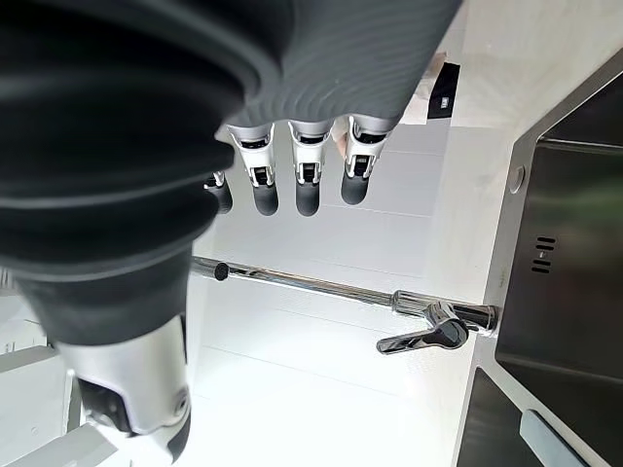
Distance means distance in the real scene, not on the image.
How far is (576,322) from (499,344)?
0.096 metres

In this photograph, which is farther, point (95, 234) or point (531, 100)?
point (531, 100)

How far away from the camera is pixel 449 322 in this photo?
0.414m

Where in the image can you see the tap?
[449,335]

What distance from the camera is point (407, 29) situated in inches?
2.55

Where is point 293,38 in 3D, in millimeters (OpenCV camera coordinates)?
(-1, -42, 62)

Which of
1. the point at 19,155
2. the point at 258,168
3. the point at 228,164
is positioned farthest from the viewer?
the point at 258,168

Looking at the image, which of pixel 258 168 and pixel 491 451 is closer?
pixel 258 168

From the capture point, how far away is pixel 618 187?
37.6 cm

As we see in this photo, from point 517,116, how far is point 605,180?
0.858ft

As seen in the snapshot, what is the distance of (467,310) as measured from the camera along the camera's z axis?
0.440 meters

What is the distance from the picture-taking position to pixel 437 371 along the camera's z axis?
72.4 centimetres

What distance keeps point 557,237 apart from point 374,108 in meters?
0.446

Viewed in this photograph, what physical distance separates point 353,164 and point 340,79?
9.4cm

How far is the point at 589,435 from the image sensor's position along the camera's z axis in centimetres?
23.9

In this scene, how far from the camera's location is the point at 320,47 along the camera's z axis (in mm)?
67

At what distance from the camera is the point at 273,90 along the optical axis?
7.7 cm

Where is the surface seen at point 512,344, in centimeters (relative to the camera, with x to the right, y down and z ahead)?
(30.0, 13.3, 42.8)
